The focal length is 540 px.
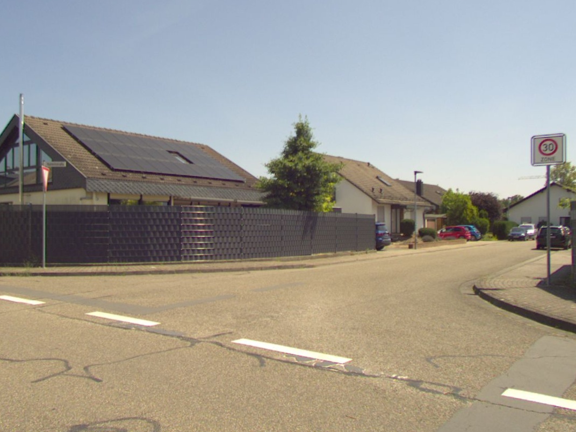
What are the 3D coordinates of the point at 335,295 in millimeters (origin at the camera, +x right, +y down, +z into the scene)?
(923, 1550, 11037)

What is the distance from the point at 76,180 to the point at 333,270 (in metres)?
12.0

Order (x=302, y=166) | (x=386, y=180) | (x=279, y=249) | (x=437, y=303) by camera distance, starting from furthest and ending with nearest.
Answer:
(x=386, y=180)
(x=302, y=166)
(x=279, y=249)
(x=437, y=303)

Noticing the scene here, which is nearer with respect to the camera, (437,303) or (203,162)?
(437,303)

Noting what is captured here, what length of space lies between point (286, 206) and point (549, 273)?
997 centimetres

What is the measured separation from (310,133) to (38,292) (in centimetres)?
1587

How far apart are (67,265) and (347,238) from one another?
1446 cm

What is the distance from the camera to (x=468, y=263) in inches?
868

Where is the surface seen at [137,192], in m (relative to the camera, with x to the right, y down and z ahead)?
(-7.04, -1.06, 24.32)

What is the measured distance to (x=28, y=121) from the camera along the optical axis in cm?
2545

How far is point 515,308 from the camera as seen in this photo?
994 centimetres

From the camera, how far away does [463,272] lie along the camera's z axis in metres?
17.7

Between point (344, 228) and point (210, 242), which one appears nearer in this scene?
point (210, 242)

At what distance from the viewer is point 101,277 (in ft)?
46.6

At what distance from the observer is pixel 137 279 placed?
1348cm

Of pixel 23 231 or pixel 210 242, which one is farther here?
pixel 210 242

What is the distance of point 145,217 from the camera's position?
55.5 ft

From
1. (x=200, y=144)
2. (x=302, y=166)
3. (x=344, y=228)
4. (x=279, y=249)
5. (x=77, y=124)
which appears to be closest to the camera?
(x=279, y=249)

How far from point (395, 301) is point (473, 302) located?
1531 millimetres

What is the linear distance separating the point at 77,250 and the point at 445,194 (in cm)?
5311

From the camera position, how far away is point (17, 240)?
15850 millimetres

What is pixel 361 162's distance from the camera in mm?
52625

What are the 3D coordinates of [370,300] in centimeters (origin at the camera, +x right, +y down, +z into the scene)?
(153, 155, 1048)
